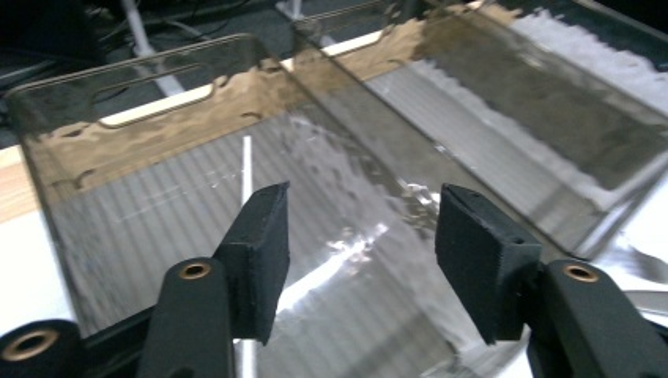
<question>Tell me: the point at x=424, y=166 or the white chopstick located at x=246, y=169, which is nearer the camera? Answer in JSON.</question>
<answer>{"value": "point at x=424, y=166"}</answer>
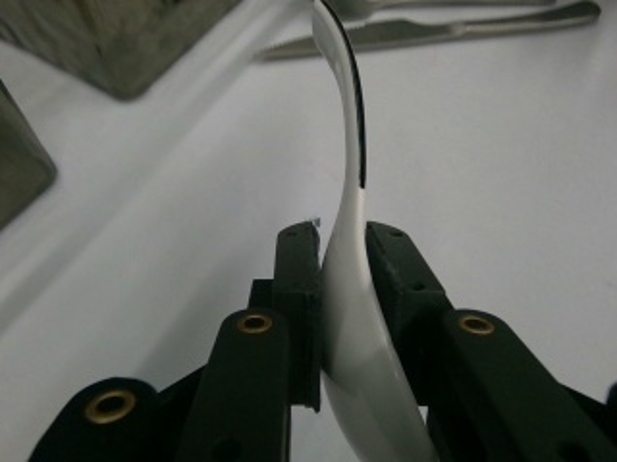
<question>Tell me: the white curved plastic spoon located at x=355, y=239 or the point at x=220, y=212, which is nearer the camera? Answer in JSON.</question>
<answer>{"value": "white curved plastic spoon located at x=355, y=239"}</answer>
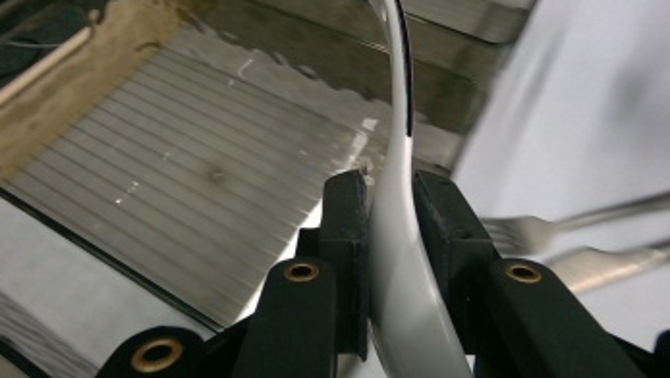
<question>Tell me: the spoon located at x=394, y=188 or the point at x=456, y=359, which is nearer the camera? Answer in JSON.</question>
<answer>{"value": "point at x=456, y=359"}</answer>
